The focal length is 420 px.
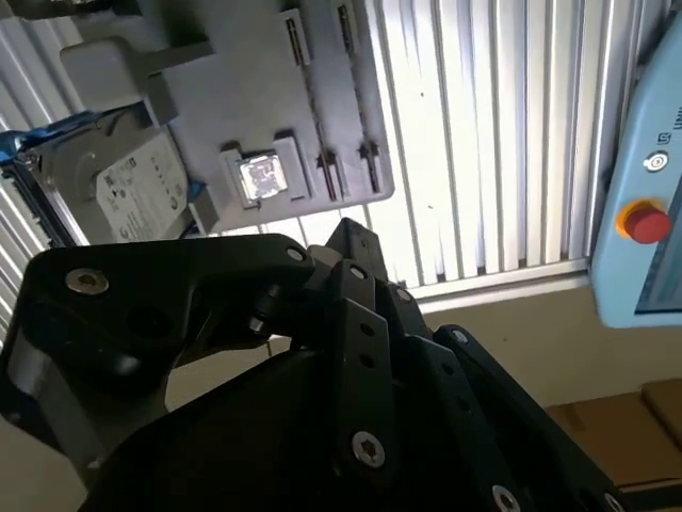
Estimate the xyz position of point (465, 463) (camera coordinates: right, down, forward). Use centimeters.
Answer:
(2.0, 3.3, 6.7)

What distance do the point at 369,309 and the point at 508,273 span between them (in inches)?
13.77

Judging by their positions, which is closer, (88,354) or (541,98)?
(88,354)

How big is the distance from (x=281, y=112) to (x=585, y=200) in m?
0.276

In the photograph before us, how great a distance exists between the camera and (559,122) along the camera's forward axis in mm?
340

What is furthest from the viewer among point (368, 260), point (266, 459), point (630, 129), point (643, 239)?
point (643, 239)

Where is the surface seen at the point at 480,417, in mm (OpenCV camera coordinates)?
(27, 31, 80)

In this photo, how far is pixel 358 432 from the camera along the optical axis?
64 millimetres

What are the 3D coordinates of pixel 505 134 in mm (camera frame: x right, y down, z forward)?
(136, -99, 345)

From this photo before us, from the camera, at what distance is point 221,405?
67 mm

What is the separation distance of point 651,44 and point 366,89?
0.213m

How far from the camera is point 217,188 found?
367 mm

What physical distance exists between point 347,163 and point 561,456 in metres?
0.296

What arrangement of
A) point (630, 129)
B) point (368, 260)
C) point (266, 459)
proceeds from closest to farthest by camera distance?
point (266, 459)
point (368, 260)
point (630, 129)

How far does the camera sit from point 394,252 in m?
0.406

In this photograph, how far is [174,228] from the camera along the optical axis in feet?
1.061

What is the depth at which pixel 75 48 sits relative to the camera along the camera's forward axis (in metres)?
0.188

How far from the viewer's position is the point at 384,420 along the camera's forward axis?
0.069m

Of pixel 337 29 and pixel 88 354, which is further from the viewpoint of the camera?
pixel 337 29

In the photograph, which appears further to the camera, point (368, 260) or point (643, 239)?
point (643, 239)

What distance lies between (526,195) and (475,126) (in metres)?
0.082

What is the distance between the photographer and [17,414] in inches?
2.94
